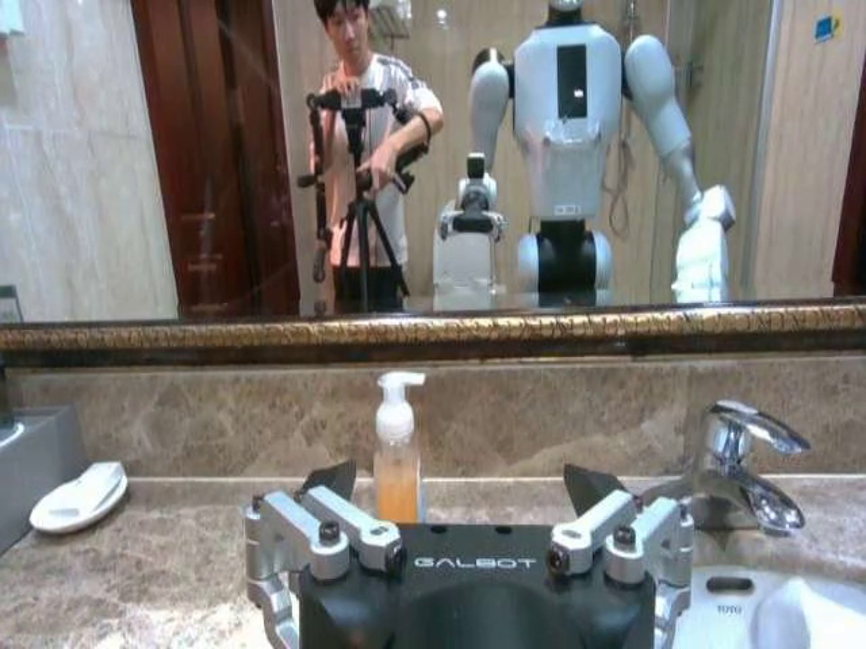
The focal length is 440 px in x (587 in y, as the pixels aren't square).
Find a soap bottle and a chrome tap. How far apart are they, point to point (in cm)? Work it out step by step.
Soap bottle: pixel (398, 456), depth ≈ 47.1 cm
Chrome tap: pixel (725, 496), depth ≈ 45.1 cm
Difference in the image plane ≈ 34.2 cm
Depth difference = 47.1 − 45.1 = 2.0 cm
Straight-line distance = √(difference in the image plane² + depth difference²) = √(34.2² + 2.0²) = 34.3 cm
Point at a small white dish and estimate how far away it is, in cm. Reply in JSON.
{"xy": [85, 499], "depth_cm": 55.9}
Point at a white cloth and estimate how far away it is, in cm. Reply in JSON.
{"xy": [386, 73], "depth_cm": 163.5}
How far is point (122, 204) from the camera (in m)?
1.05
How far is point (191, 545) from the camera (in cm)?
52.1
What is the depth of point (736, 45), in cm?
222.3
